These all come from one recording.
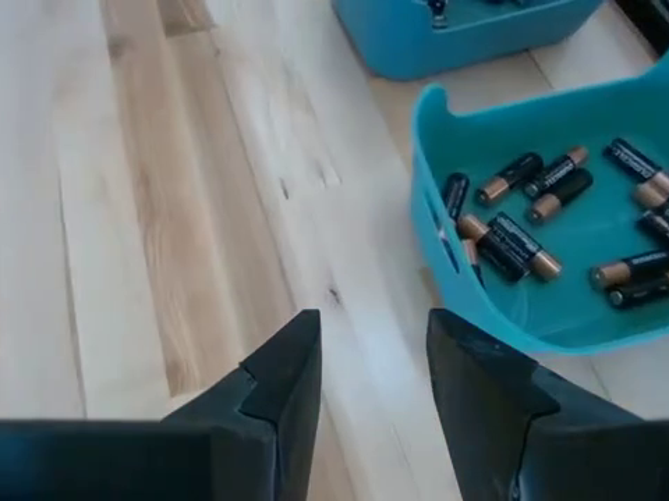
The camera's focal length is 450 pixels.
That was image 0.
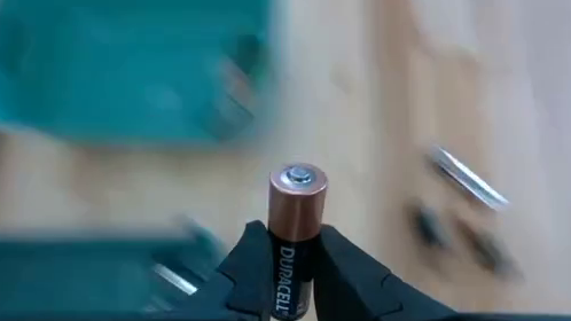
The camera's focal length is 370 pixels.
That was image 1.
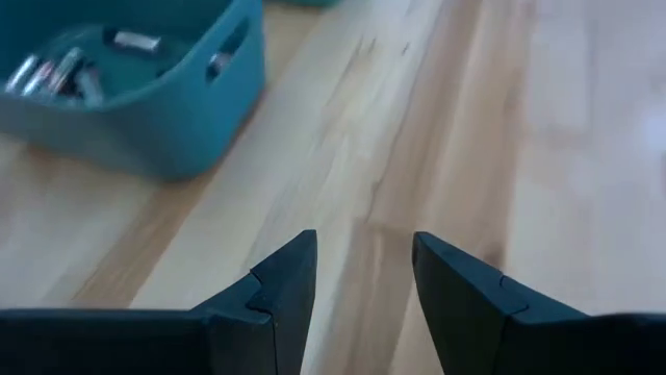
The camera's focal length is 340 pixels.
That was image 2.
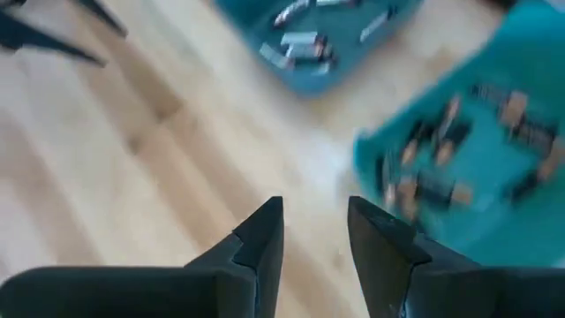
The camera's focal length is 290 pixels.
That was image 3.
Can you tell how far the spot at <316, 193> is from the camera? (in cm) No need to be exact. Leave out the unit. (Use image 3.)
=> 28
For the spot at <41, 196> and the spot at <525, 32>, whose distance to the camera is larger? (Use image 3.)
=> spot at <41, 196>
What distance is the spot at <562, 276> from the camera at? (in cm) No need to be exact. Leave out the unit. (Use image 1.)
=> 25
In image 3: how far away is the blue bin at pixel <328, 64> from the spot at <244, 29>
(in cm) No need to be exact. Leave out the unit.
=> 10
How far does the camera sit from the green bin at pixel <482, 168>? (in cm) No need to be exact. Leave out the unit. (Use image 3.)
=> 26
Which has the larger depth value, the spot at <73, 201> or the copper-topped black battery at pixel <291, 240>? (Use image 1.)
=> spot at <73, 201>
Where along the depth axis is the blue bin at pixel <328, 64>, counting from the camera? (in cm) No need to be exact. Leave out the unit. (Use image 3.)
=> 30
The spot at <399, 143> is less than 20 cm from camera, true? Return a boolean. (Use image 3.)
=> false
